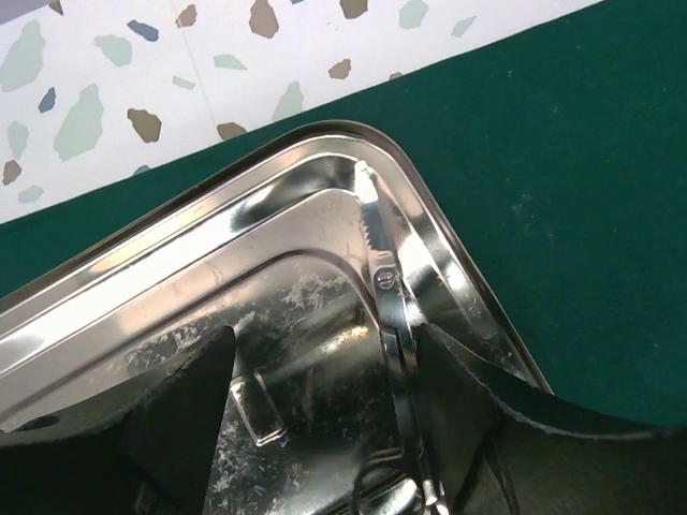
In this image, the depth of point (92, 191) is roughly 174mm.
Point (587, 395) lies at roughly 143mm from the camera.
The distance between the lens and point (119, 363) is 158mm.
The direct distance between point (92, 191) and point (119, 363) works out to 73mm.
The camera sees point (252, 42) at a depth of 177mm.
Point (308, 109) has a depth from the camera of 169mm.
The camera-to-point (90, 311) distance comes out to 160mm.
